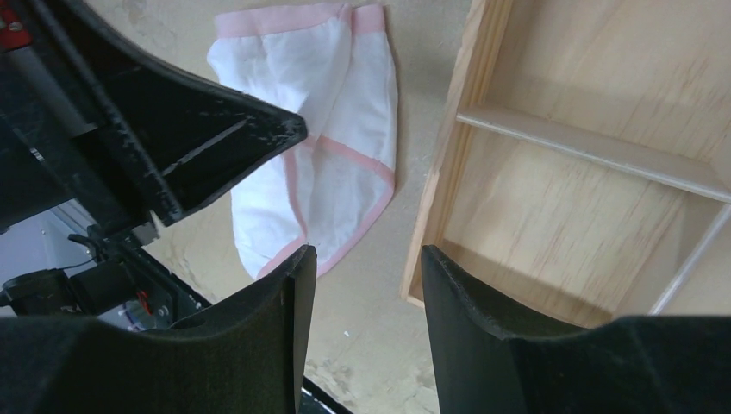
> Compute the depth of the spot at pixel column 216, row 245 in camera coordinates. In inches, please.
15.9 in.
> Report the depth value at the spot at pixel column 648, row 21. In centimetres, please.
16.2 cm.
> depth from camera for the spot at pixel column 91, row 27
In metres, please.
0.121 m.
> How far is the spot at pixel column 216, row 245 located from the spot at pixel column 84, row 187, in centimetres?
28.5 cm.
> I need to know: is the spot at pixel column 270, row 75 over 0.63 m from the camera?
No.
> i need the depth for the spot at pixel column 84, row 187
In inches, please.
5.1 in.
